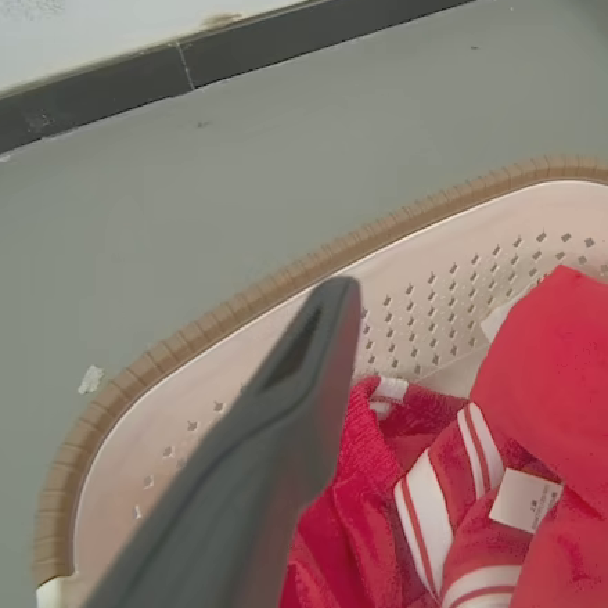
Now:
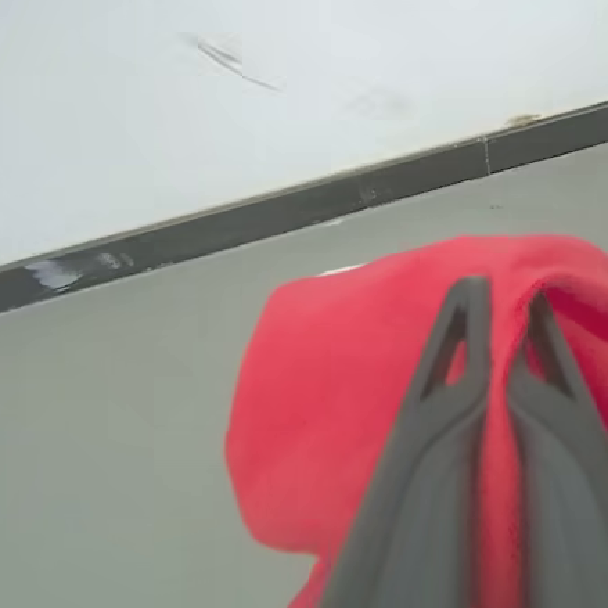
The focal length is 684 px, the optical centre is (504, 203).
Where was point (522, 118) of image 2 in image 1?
[220, 18]
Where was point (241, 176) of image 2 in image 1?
out of view
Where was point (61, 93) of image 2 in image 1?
out of view
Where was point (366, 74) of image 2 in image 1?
out of view
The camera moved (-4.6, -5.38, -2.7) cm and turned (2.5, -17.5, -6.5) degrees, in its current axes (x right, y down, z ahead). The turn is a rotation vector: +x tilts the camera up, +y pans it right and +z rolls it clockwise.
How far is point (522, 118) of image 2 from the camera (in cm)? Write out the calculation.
In image 1: (220, 18)
Lens distortion: small
With the camera's turn undone = (220, 18) rotated by (-2.5, 17.5, 6.5) degrees = (464, 44)
Disparity in y = 44 - 118 = -74 px
Pixels from centre = 44 - 203 = -159 px
Depth = (focal length · move down - pixels from centre · move ahead) / disparity = (684 · (-5.38) - (-159) · (-2.7)) / (-74) = (-3679.92 - 429.3) / (-74) = -4109.22 / (-74) = 55.5 cm
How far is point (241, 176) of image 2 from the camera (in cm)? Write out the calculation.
In image 1: out of view, so can't triangulate
Estimated depth ≈ 51.7 cm
